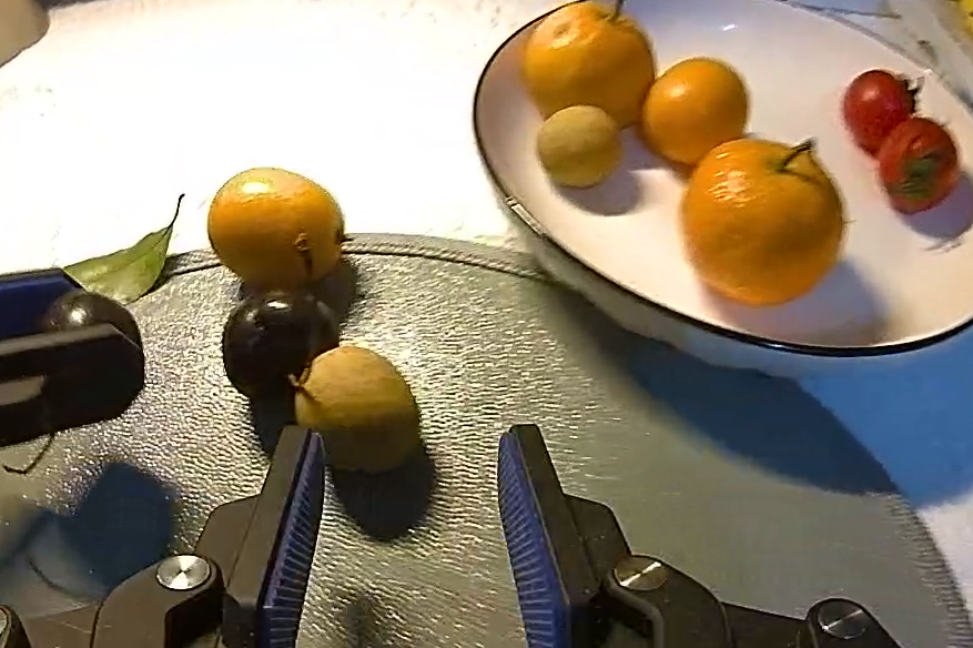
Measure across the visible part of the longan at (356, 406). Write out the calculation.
True size: about 2.9 cm
Edge pixels: (317, 357), (402, 464)
Size in the image = sqrt((402 - 317)^2 + (464 - 357)^2) = 137 px
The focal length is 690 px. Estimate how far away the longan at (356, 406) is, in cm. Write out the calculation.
Depth = focal length * true size / size in the image = 690 * 2.9 / 137 = 14.6 cm
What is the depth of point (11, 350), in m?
0.104
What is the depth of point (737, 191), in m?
0.149
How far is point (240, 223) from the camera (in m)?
0.171
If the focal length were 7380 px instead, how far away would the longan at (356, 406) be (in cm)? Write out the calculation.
Depth = focal length * true size / size in the image = 7380 * 2.9 / 137 = 156.2 cm
